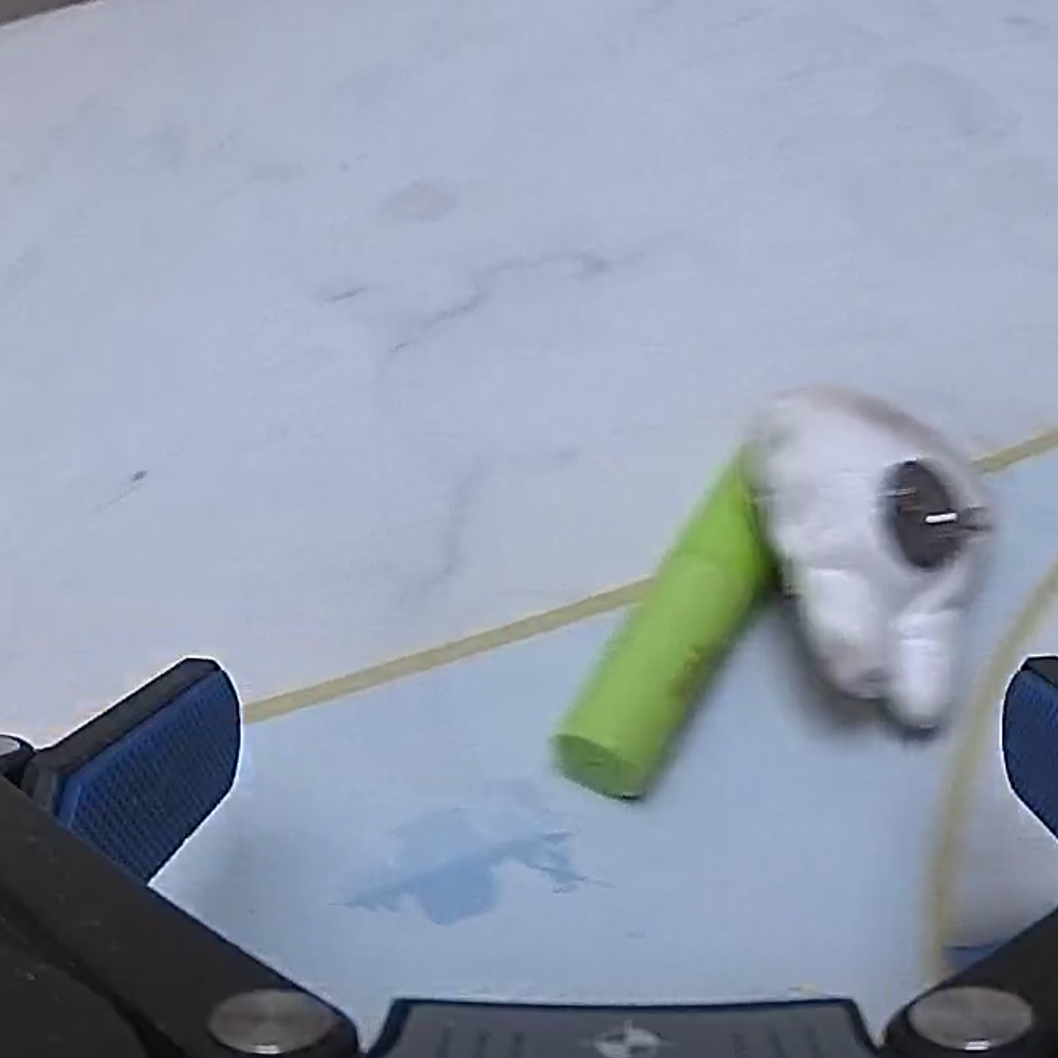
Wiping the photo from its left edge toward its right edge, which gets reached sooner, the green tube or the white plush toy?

The green tube.

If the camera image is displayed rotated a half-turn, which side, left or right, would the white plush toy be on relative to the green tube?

Left.

